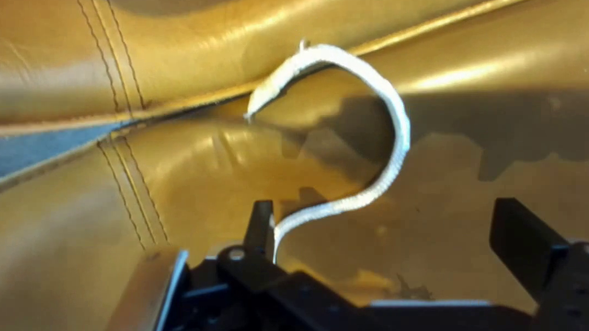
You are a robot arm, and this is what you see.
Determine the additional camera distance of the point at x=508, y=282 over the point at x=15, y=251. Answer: by 1.2 in
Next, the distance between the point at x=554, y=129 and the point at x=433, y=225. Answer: Roughly 2.8 in.
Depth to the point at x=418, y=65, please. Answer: Approximately 7.3 in.
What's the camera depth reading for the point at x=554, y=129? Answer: About 6.9 in from the camera.
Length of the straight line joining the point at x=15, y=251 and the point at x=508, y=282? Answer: My estimate is 8.8 in.
